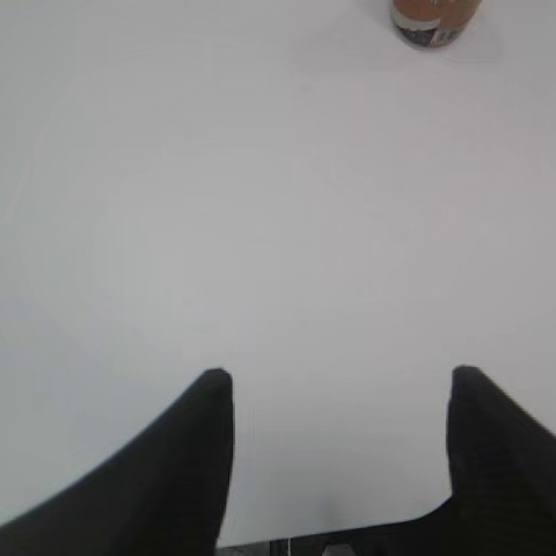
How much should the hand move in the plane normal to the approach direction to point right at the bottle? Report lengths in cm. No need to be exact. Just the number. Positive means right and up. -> 6, 8
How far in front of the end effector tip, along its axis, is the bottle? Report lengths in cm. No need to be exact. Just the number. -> 31
